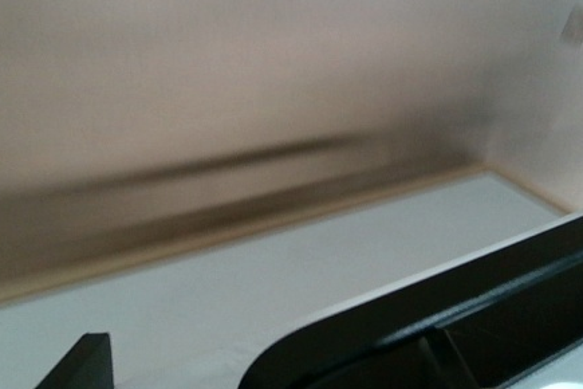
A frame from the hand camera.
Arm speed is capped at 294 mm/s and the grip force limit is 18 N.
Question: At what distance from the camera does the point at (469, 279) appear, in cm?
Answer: 15.1

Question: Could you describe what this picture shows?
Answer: It is a slightly blurry close view of glossy black parts in front of a pale flat surface, with tan edging and a brownish-grey wall or panel behind it.

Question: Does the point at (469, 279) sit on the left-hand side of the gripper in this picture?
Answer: no

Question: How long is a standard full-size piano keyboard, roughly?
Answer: A full 88-key piano keyboard is roughly 1.2 metres long.

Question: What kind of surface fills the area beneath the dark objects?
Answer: It is a plain, pale whitish surface with a tan edge along the back.

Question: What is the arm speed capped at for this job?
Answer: The arm speed is capped at 294 mm/s.

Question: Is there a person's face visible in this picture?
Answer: No, there isn't.

